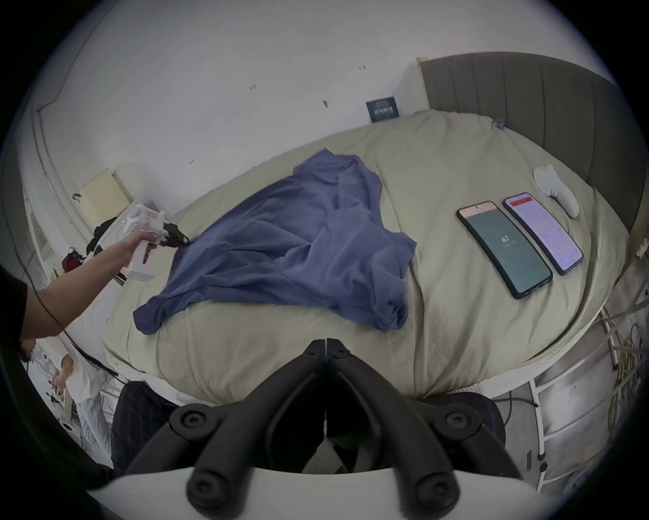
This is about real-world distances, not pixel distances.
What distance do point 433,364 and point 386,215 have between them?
0.232 metres

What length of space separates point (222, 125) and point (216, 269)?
44.19 inches

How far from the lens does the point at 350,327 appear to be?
20.1 cm

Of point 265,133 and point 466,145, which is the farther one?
point 265,133

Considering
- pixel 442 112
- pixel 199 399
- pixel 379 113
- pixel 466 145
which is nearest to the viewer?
pixel 199 399

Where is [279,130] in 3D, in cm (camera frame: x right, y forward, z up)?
(-26.8, 95.8, 77.3)

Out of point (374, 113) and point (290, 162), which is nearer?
point (290, 162)

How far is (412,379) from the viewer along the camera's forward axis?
144mm

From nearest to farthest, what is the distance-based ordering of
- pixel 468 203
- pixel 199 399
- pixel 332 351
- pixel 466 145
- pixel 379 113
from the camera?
pixel 332 351 < pixel 199 399 < pixel 468 203 < pixel 466 145 < pixel 379 113

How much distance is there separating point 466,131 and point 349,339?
649mm

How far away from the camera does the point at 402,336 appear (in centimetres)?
17.4

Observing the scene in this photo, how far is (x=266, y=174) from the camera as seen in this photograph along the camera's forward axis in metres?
0.725

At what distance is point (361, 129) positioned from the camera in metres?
0.779

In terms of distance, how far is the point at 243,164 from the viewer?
1.097 metres

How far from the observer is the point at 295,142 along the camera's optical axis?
1.016 m

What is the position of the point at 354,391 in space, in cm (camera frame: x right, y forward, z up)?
(1.2, 6.4, -5.1)

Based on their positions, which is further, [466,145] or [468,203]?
[466,145]

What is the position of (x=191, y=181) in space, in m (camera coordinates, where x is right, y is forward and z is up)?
(-1.007, 1.143, 0.592)

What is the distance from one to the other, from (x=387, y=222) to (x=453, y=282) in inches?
5.55

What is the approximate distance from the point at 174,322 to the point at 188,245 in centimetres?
29.1

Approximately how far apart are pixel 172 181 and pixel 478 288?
178.8 cm

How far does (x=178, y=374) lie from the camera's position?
22.5cm

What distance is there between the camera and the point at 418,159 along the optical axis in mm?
377
